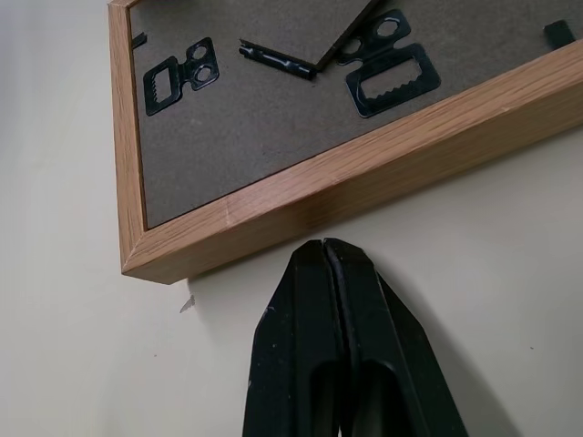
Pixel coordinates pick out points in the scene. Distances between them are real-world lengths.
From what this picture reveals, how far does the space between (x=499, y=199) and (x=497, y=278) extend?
20 millimetres

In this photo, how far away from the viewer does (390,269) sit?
0.097 meters

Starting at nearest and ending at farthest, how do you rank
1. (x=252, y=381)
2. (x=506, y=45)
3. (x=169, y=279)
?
(x=252, y=381)
(x=506, y=45)
(x=169, y=279)

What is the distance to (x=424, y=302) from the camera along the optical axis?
90 millimetres

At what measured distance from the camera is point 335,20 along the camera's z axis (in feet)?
0.334

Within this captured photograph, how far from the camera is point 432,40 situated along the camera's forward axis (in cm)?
9.0

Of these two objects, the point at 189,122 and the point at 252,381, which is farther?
the point at 189,122

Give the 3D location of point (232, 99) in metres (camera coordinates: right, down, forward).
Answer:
(-0.017, -0.036, 0.107)

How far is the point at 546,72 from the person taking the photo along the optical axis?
0.244 feet

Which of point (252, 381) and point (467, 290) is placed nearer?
point (252, 381)

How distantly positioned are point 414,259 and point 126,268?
0.080m

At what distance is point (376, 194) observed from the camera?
91 mm

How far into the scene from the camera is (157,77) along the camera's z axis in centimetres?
12.7

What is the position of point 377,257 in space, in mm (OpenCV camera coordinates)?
(25, 11, 100)

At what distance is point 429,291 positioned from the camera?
0.297 ft

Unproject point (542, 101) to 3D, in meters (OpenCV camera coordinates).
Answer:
(0.053, -0.025, 0.074)

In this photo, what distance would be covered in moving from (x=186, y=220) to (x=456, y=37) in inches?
3.28

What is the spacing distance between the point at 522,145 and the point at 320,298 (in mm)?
64

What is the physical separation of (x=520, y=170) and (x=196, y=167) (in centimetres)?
8.7

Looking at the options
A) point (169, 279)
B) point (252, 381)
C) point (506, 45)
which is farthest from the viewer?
point (169, 279)

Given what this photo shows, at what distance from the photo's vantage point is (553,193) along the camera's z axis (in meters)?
0.087
